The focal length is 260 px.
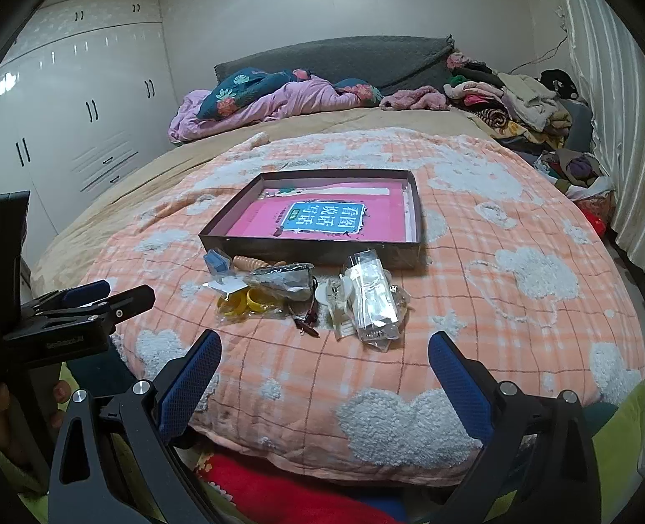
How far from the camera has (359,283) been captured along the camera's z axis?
249 millimetres

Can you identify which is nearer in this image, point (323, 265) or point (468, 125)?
point (323, 265)

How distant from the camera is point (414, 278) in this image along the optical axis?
0.286 meters

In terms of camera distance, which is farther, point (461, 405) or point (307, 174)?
point (307, 174)

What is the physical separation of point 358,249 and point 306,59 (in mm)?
2195

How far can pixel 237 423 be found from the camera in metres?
0.222

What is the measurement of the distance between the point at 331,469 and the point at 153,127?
3058mm

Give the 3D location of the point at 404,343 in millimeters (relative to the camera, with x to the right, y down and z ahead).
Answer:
(77, 78, 226)

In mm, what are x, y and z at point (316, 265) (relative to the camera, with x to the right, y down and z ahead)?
(-8, 4, 327)

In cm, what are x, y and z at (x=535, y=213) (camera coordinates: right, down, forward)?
(38.6, -8.8, 33.7)

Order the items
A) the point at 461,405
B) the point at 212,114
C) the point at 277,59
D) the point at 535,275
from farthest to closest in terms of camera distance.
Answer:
the point at 277,59
the point at 212,114
the point at 535,275
the point at 461,405

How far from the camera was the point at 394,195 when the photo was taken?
1.436 ft

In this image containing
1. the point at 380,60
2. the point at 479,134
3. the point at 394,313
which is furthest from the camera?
the point at 380,60

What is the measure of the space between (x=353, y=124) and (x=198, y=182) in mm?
710

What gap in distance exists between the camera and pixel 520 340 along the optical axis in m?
0.195

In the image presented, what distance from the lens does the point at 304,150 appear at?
28.64 inches

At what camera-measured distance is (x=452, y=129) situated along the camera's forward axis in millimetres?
841

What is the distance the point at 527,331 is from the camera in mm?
202

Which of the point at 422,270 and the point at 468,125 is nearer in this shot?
the point at 422,270

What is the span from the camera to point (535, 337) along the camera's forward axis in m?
0.195

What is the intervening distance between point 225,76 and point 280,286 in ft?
8.441

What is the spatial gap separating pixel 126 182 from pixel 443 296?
1508 millimetres

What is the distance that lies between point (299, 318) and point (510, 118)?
1.824 meters
